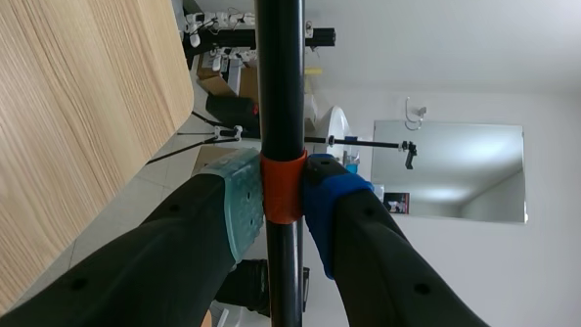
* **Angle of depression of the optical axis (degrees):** 14
